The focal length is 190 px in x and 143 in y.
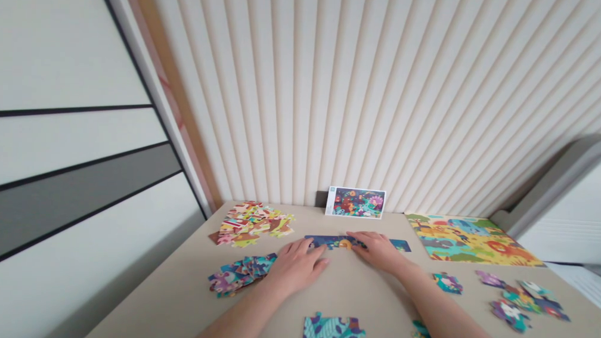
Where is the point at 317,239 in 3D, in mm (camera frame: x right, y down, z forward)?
(43, 237, 446)

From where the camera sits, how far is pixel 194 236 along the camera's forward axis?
1.548 ft

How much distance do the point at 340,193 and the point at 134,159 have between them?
18.39 inches

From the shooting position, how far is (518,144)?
39.4 cm

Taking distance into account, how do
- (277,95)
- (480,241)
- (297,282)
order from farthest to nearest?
(277,95), (480,241), (297,282)

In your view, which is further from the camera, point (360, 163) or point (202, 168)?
point (360, 163)

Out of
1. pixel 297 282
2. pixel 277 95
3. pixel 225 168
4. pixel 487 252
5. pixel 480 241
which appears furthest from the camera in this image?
pixel 225 168

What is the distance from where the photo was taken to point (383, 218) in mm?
535

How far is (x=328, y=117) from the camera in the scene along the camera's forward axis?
1105 mm

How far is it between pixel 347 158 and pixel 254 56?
0.809 metres

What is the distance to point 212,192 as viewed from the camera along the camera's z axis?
629mm

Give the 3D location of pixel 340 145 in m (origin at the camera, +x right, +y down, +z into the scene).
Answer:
(0.258, -0.198, 1.174)

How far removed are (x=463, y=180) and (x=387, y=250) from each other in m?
0.375

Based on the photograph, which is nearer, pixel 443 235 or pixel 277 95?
pixel 443 235

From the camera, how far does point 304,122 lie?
1151mm

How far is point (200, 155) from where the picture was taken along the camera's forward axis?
1.820 ft

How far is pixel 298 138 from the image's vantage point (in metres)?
1.203

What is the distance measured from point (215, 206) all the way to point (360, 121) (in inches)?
36.33

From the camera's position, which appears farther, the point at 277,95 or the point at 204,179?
the point at 277,95

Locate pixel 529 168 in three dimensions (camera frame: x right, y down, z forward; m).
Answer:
(0.629, -0.008, 0.413)

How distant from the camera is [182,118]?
506 mm

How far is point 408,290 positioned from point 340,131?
1.036 metres

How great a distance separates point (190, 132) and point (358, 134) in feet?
2.853
